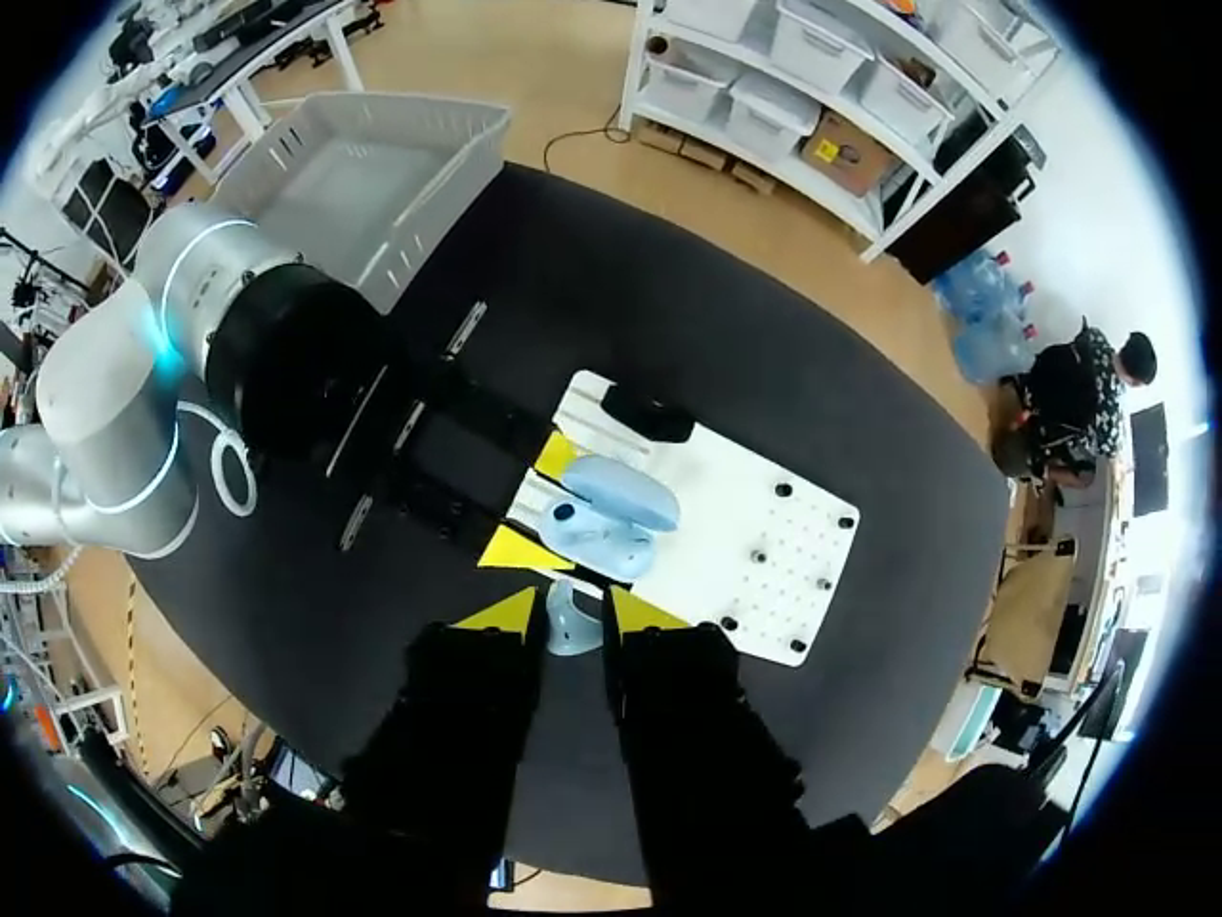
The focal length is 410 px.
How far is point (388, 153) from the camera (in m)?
0.355
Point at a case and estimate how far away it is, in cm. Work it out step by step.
Pixel: (611, 503)
Endpoints: (586, 566), (635, 468)
Span in pixels = √((635 - 586)² + (566 - 468)²) = 110 px
Actual span ≈ 4.2 cm
Distance from the camera = focal length · actual span / span in pixels = 410 · 4.2 / 110 = 15.7 cm
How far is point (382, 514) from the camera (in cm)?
29.5
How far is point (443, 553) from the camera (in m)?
0.295
